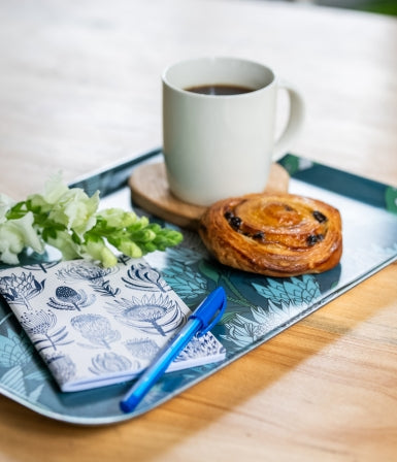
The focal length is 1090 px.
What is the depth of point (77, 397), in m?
0.617
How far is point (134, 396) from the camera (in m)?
0.609
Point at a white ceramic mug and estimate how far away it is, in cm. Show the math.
Pixel: (223, 128)
Edge pixels: (195, 203), (246, 61)
Apparent size = √((246 - 195)² + (203 - 61)²) = 151 px
Physical size ≈ 10.9 cm
Depth = focal length × physical size / apparent size = 1090 × 10.9 / 151 = 78.7 cm
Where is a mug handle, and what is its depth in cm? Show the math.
Pixel: (292, 120)
Edge pixels: (278, 158), (295, 89)
Apparent size = √((295 - 278)² + (158 - 89)²) = 71 px
Physical size ≈ 5.6 cm
Depth = focal length × physical size / apparent size = 1090 × 5.6 / 71 = 86.0 cm
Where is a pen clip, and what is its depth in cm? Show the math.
Pixel: (210, 310)
Edge pixels: (197, 335), (223, 288)
Apparent size = √((223 - 197)² + (335 - 288)²) = 54 px
Physical size ≈ 3.3 cm
Depth = focal length × physical size / apparent size = 1090 × 3.3 / 54 = 66.6 cm
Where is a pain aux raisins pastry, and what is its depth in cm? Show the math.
Pixel: (273, 234)
Edge pixels: (199, 228), (341, 239)
Apparent size = √((341 - 199)² + (239 - 228)²) = 142 px
Physical size ≈ 9.6 cm
Depth = focal length × physical size / apparent size = 1090 × 9.6 / 142 = 73.7 cm
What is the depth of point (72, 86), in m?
1.071
